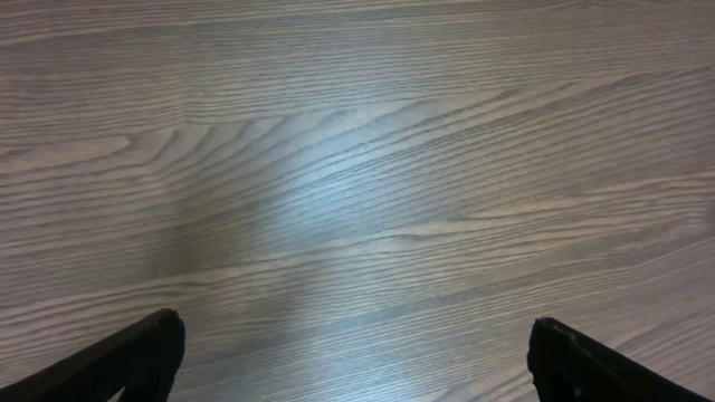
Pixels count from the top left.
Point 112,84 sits 30 centimetres from the camera.
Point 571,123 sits 39 centimetres from the camera.
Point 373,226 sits 34 centimetres from the camera.
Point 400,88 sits 35 centimetres from the camera.
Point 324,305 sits 33 centimetres from the camera.
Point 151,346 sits 8 centimetres from the camera.
